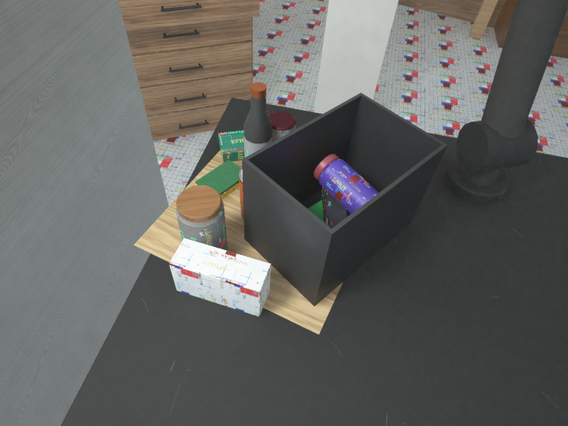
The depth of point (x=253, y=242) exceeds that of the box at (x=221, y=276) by 13.6cm.
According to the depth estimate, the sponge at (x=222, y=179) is 90.9cm from the camera.
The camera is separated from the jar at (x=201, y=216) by 68.0cm.
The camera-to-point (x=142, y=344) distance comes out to 68.9cm.
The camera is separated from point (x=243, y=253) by 81.6cm.
